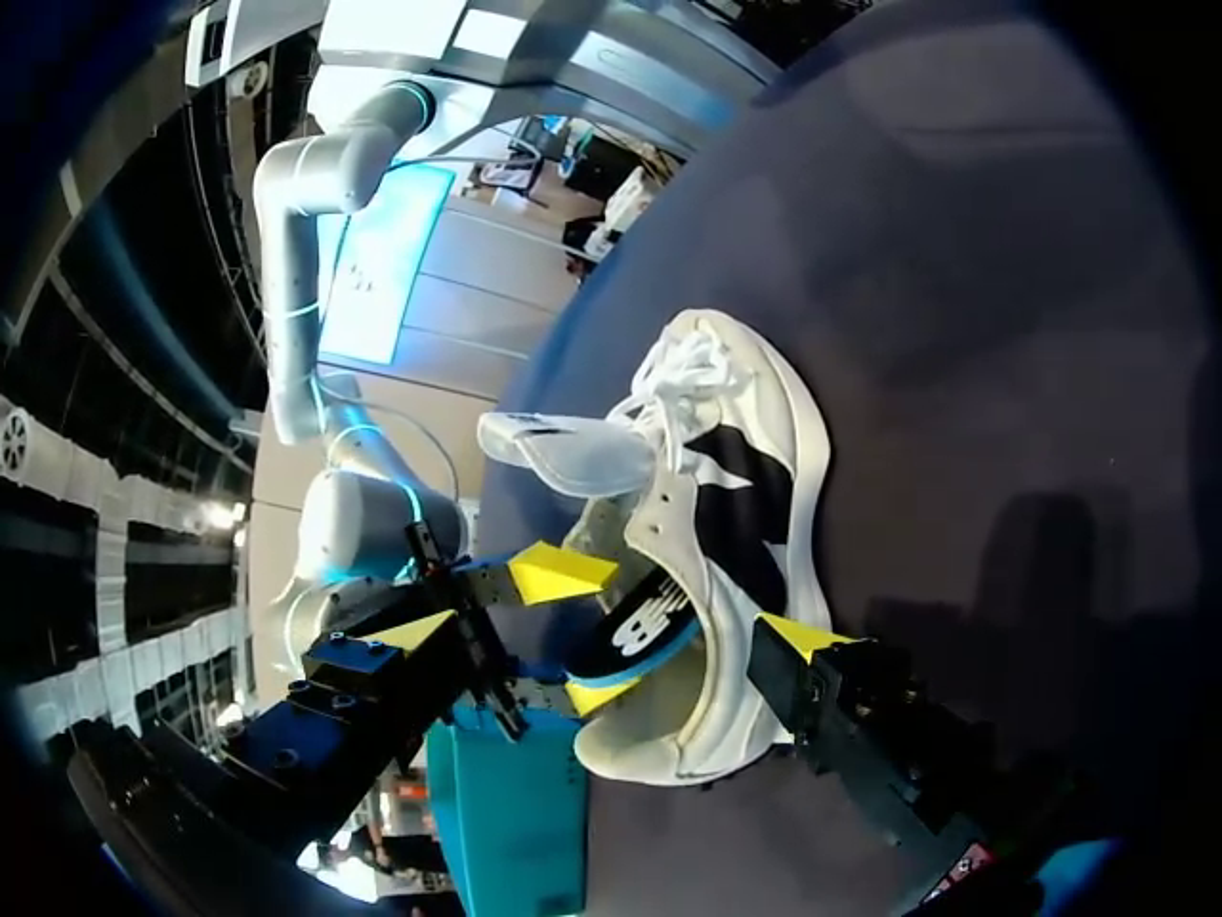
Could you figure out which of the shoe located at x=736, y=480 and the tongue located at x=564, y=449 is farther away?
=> My answer is the shoe.
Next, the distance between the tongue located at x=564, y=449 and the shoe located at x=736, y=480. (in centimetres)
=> About 8.0 cm.
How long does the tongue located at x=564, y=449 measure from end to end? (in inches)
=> 3.0 in end to end.
